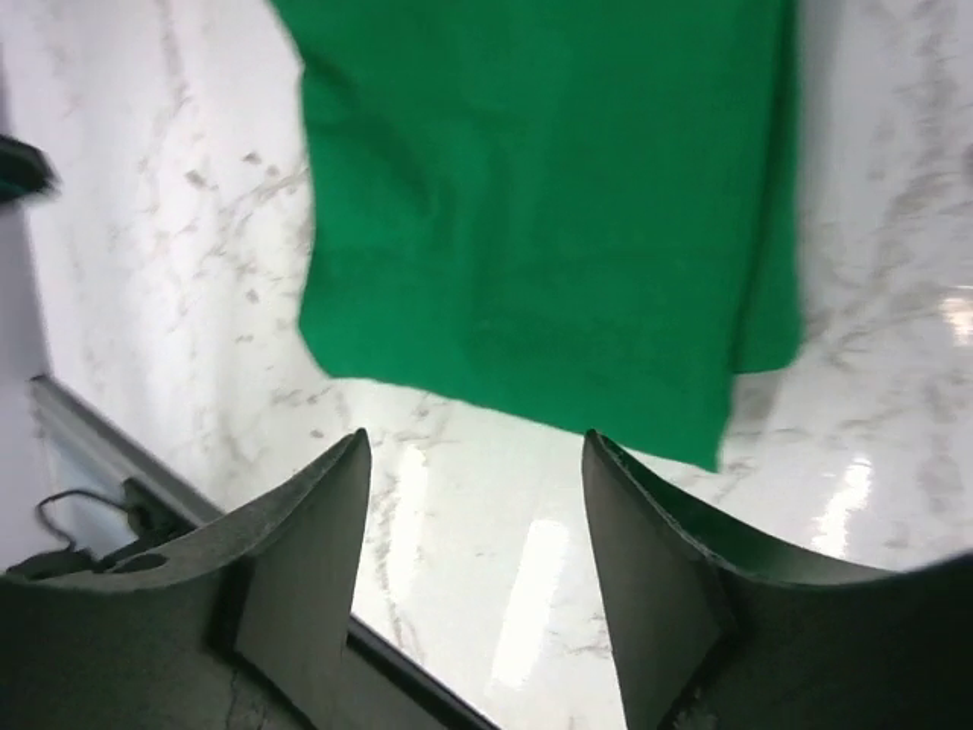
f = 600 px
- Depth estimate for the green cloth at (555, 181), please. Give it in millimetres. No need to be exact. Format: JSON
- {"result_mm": 248}
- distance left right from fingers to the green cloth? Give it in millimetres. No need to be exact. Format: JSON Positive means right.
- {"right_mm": 33}
